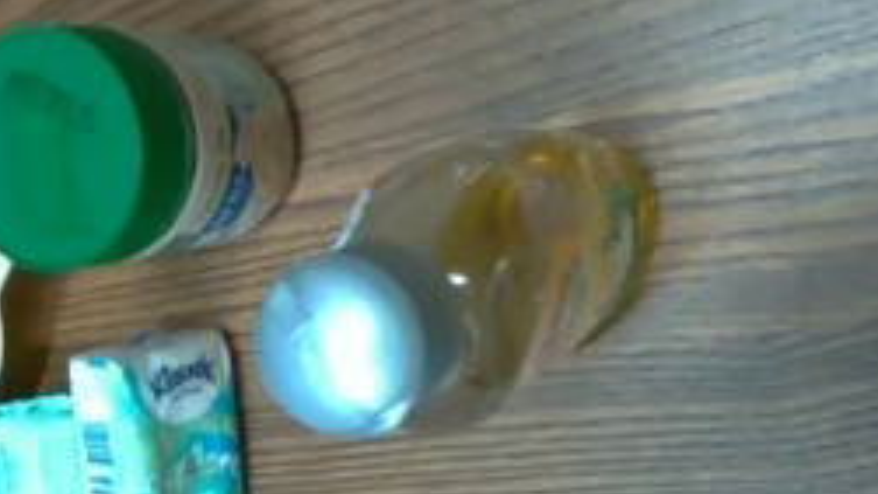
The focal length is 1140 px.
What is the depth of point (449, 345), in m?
0.20
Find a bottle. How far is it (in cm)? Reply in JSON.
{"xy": [473, 278], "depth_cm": 20.6}
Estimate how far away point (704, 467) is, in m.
0.33
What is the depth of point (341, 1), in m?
0.36
